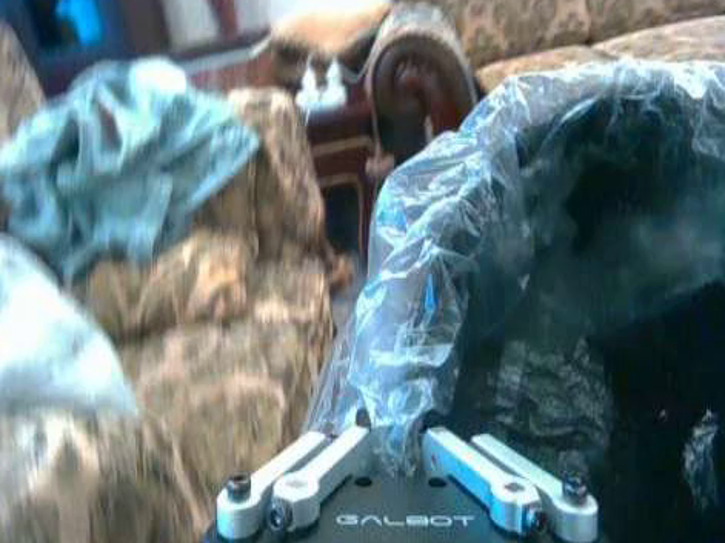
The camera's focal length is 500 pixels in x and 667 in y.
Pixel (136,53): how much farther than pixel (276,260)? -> about 109.2 cm
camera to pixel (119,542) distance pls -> about 38.6 cm
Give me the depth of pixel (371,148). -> about 172.7 cm
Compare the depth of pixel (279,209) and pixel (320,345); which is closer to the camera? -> pixel (320,345)
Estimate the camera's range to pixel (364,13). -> about 199.4 cm
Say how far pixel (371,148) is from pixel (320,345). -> about 92.4 cm
